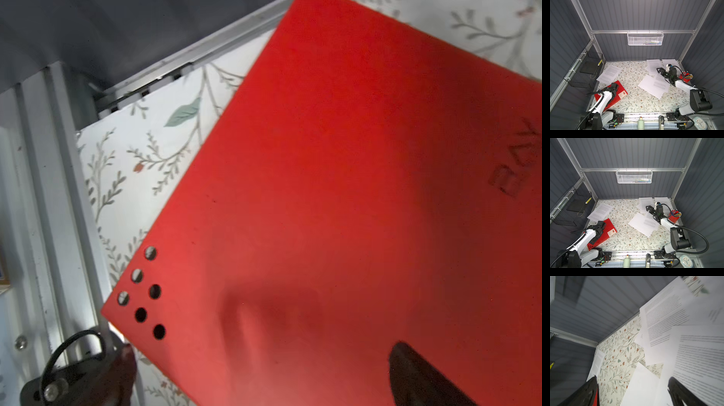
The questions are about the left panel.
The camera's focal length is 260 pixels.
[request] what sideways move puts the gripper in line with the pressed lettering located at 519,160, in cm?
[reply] right 13.9 cm
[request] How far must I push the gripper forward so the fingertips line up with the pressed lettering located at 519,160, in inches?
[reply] roughly 2.8 in
